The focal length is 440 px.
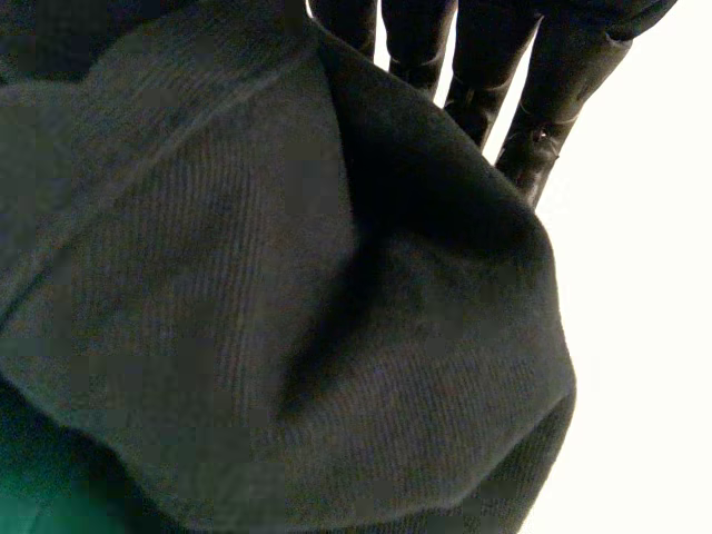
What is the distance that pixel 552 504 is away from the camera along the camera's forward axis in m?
0.43

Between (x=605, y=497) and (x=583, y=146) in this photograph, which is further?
(x=583, y=146)

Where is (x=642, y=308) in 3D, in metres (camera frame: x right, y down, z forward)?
(0.314, 0.049, 0.470)

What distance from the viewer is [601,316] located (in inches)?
18.61

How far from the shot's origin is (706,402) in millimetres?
440

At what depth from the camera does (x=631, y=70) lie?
0.54 m

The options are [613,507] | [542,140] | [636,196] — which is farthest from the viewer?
[636,196]

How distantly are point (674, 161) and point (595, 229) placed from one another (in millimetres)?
129

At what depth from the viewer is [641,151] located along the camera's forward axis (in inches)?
20.33

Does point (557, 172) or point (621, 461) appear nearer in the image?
point (621, 461)

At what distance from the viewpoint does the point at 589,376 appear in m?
0.46

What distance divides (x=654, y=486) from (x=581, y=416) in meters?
0.09

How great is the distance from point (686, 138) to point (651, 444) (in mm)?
353

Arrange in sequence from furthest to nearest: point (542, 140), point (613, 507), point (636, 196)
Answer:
point (636, 196)
point (613, 507)
point (542, 140)

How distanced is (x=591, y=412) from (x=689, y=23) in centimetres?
50.3

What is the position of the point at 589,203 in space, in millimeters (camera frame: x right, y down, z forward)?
(276, -70, 507)

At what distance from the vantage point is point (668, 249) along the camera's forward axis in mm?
484

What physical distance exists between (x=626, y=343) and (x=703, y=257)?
5.22 inches

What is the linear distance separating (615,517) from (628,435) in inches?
3.09

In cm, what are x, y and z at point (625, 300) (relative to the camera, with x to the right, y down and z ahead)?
(29.8, 4.1, 47.4)

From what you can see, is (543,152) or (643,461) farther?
(643,461)

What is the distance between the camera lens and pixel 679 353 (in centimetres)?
45.5

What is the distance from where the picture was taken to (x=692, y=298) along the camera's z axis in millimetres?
468
